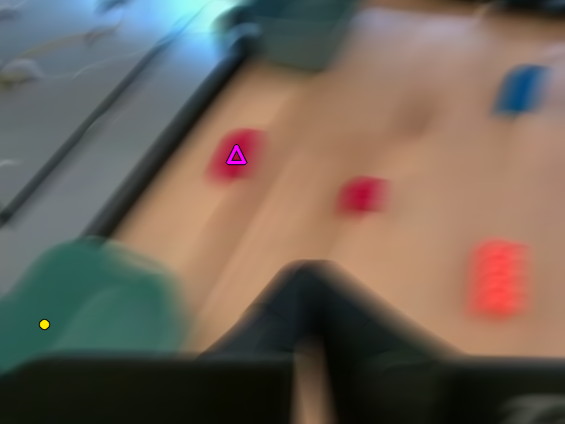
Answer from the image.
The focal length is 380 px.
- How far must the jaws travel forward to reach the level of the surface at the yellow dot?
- ~201 millimetres
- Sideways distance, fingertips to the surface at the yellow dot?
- left: 223 millimetres
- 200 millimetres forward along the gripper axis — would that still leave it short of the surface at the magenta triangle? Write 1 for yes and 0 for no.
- 1
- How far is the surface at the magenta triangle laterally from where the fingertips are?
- left: 54 millimetres
